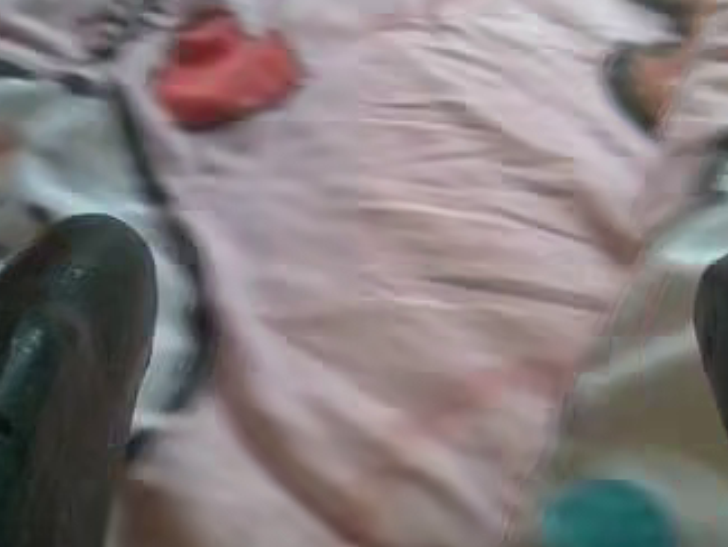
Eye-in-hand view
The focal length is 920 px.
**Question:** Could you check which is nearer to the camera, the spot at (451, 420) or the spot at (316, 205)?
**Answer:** The spot at (451, 420).

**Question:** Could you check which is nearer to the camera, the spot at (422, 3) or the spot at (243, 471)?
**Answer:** The spot at (243, 471).

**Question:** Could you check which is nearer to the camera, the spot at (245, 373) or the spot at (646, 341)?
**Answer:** The spot at (646, 341).

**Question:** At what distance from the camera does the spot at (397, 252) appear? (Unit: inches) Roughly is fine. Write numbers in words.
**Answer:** Twelve inches.

